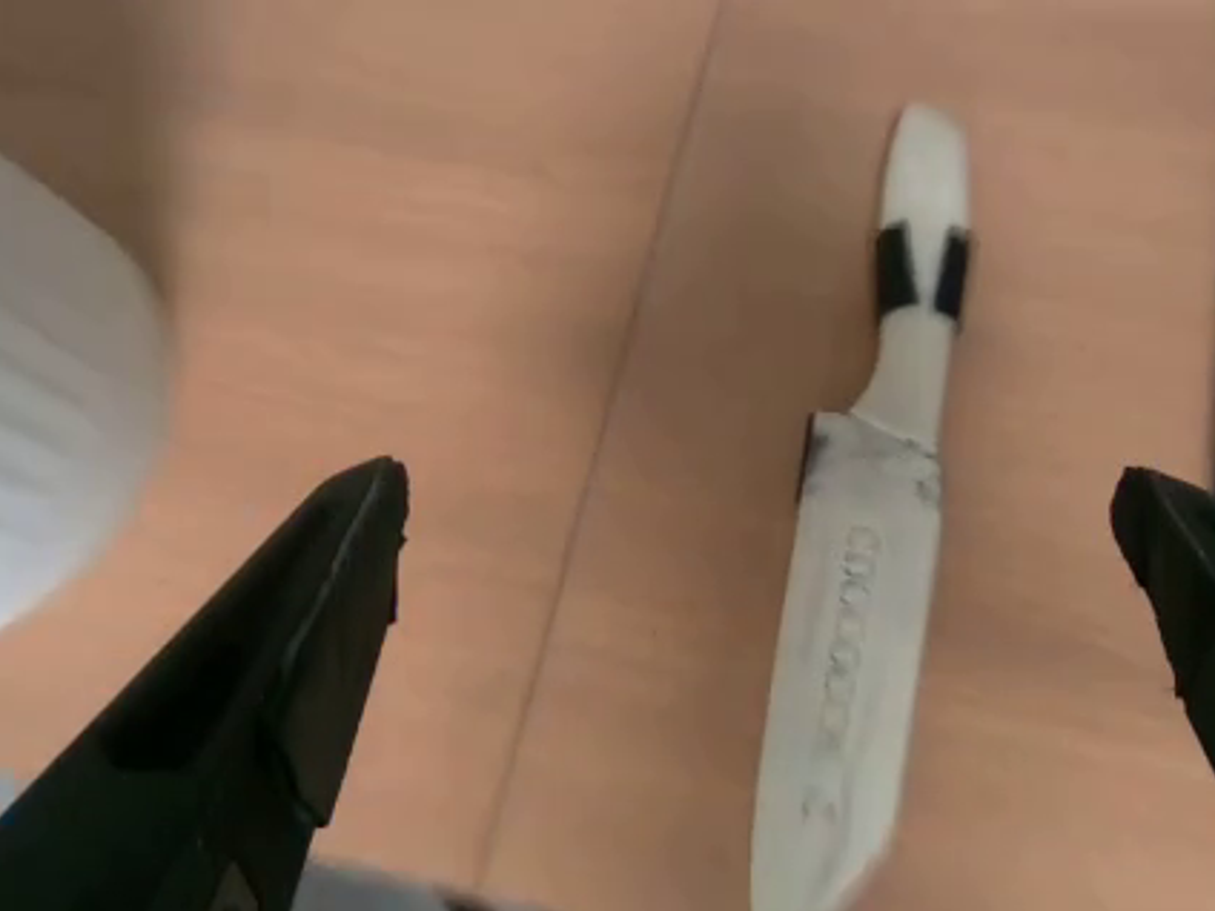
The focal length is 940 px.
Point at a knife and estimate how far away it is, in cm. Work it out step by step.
Position in the image: (869, 574)
Edge pixels: (796, 526), (938, 548)
Size in the image = √((938 - 796)² + (548 - 526)²) = 144 px
Actual size ≈ 4.4 cm
Distance = focal length × actual size / size in the image = 940 × 4.4 / 144 = 28.7 cm
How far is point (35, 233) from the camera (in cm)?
26.5
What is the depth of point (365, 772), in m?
0.285
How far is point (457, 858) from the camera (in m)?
0.279
